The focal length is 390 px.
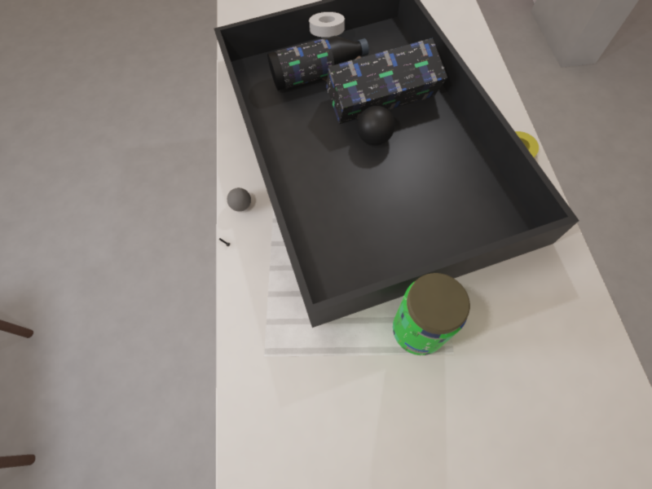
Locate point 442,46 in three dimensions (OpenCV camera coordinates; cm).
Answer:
(21.6, -36.6, 72.1)

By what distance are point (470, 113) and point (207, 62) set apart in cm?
147.2

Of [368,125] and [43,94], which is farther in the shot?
[43,94]

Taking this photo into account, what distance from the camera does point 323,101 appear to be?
2.493ft

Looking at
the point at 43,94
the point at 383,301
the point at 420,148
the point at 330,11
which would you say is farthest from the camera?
the point at 43,94

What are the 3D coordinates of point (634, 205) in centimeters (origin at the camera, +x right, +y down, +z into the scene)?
(108.7, -13.6, 137.7)

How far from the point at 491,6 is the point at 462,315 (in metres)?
1.988

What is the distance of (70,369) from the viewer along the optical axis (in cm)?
121.6

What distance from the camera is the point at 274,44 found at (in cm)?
81.7

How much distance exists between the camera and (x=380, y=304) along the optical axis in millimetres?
584

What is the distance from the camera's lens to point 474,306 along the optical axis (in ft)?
1.898

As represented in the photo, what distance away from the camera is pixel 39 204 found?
58.57 inches

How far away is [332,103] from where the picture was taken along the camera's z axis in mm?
731

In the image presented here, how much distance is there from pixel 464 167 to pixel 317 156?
258 mm

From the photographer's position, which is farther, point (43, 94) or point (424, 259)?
point (43, 94)

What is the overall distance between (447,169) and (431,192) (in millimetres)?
57

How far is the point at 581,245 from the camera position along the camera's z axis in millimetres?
612
